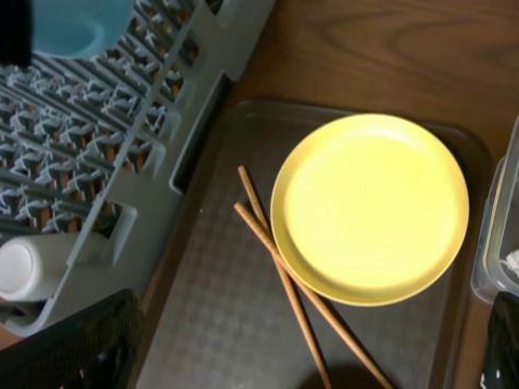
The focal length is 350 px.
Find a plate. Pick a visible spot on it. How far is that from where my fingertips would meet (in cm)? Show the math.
Where the fingertips would meet: pixel (310, 321), depth ≈ 9.5 cm
Plate: pixel (371, 196), depth ≈ 35.0 cm
Forward = object depth - fingertip depth = 35.0 - 9.5 = 25.5 cm
Right of the fingertips ≈ 6.0 cm
Down from the fingertips ≈ -3.2 cm
Distance = √(forward² + right² + down²) = √(25.5² + 6.0² + (-3.2)²) = 26.4 cm
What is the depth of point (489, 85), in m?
0.356
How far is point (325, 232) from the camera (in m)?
0.351
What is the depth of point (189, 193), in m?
0.402
